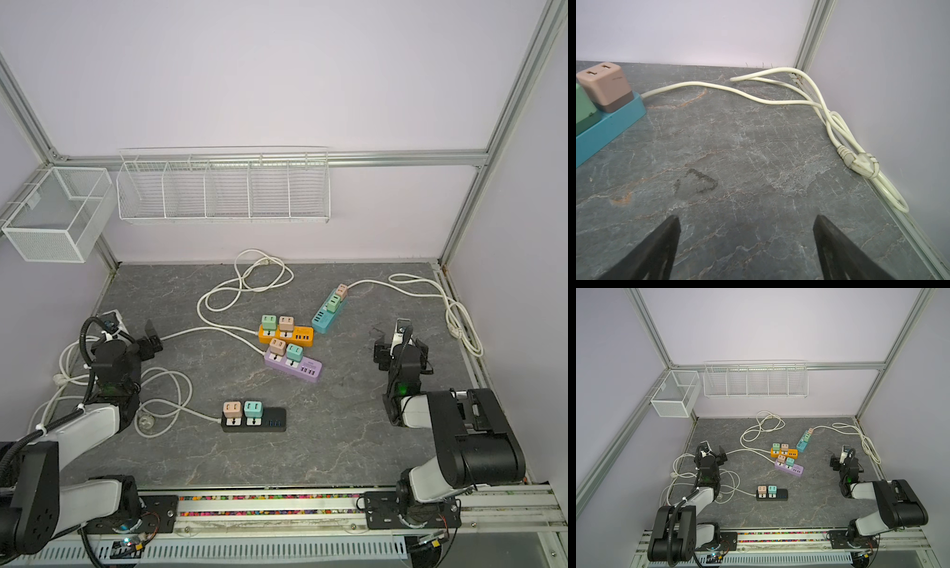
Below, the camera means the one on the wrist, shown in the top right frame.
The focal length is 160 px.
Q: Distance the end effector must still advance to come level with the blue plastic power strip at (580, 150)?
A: 9.2 cm
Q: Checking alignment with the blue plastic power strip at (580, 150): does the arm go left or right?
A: left
